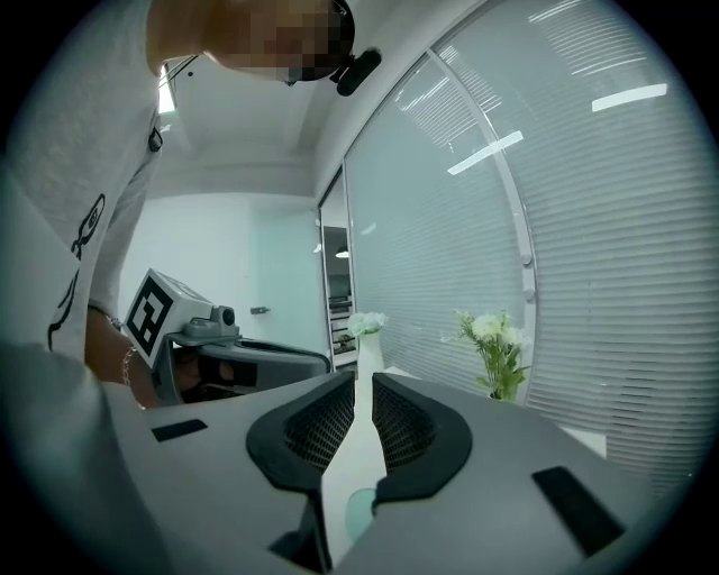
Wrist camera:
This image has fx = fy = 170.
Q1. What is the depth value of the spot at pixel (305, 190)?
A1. 212.1 cm

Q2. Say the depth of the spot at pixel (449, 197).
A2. 56.4 cm

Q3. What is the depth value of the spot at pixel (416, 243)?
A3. 73.8 cm

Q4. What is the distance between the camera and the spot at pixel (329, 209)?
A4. 216.4 cm

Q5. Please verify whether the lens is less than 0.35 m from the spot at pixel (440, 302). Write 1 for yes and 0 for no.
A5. 0

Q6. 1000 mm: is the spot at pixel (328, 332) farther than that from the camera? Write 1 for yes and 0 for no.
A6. 1

